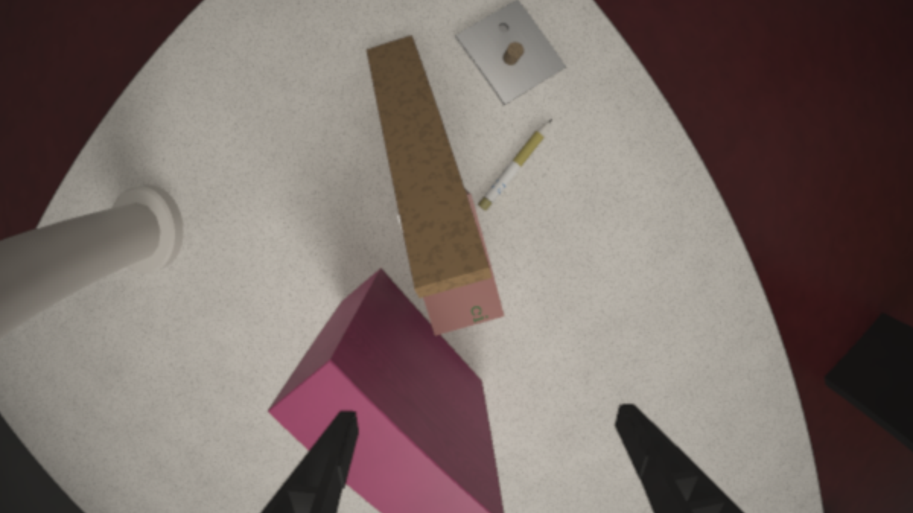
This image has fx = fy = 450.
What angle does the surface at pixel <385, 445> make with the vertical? 90 deg.
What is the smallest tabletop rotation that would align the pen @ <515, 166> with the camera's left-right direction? 52 deg.
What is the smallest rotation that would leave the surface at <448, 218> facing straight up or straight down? 42 deg.
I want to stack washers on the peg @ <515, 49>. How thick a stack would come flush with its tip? 0.030 m.
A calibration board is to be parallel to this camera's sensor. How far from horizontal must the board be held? 12 deg.
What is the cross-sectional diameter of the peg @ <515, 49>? 0.013 m.
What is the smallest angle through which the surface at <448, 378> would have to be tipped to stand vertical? 0 deg.
